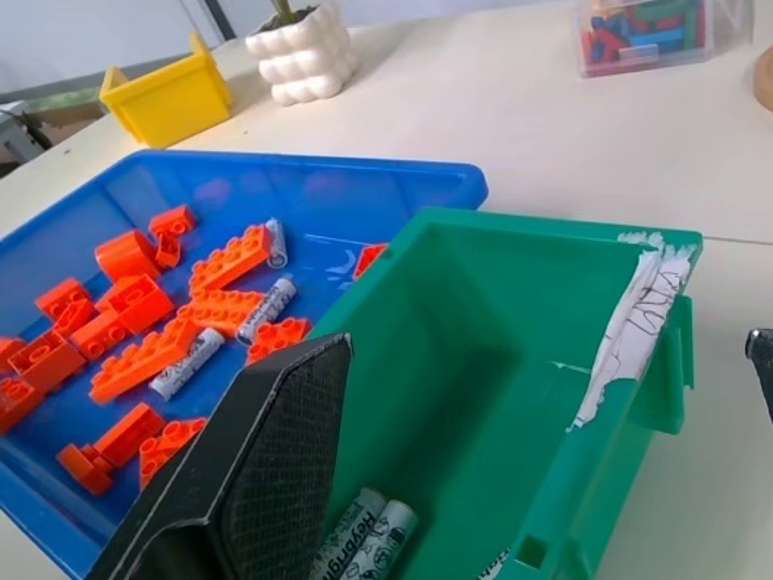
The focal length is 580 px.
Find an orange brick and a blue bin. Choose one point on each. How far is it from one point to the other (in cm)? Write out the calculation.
Orange brick: at (245, 250), depth: about 38.8 cm
Blue bin: at (253, 184), depth: about 39.3 cm
Gap in the image plane: about 4.6 cm
Depth gap = 39.3 - 38.8 = 0.5 cm
Straight-line distance = sqrt(gap in the image plane^2 + depth gap^2) = sqrt(4.6^2 + 0.5^2) = 4.6 cm
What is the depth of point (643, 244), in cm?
19.1
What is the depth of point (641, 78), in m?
0.440
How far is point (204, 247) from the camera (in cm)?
44.7
